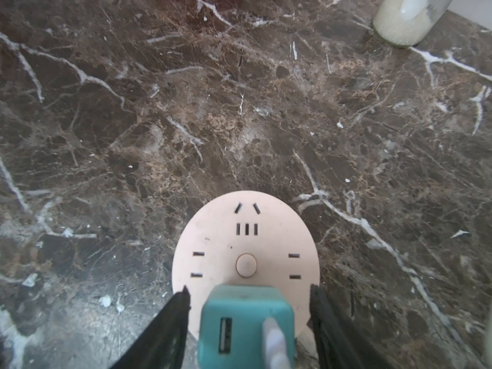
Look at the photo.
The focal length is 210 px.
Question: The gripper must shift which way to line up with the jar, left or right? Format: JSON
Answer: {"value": "right"}

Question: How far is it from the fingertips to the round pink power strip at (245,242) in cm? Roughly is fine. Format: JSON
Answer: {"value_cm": 5}

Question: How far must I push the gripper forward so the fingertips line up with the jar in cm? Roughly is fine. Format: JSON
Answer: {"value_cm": 22}

